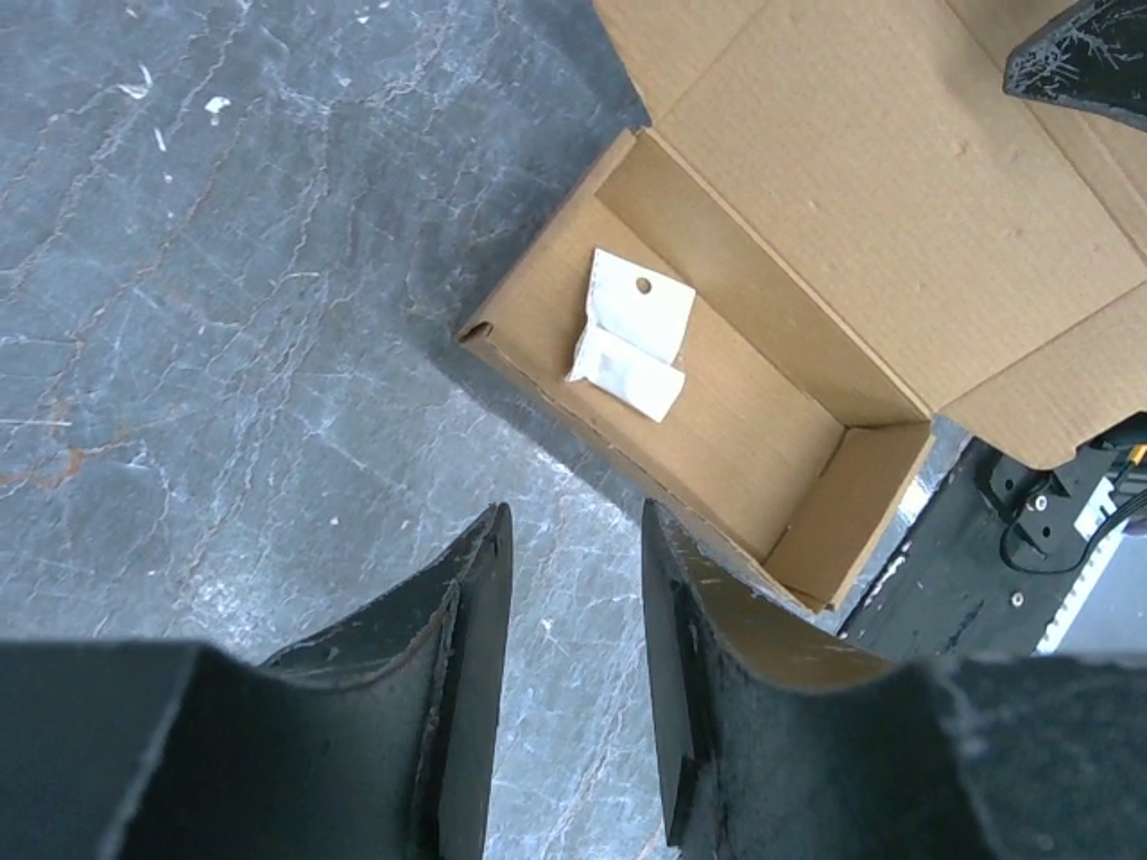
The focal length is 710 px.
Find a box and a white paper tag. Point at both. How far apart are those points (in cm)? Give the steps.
Box: at (909, 242), depth ~ 26.2 cm
White paper tag: at (638, 309), depth ~ 30.3 cm
Gap in the image plane ~ 10.0 cm
Depth gap = 30.3 - 26.2 = 4.1 cm
Distance = sqrt(gap in the image plane**2 + depth gap**2) = sqrt(10.0**2 + 4.1**2) = 10.8 cm
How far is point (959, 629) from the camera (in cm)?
37.4
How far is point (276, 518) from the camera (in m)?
0.26
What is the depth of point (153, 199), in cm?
24.2
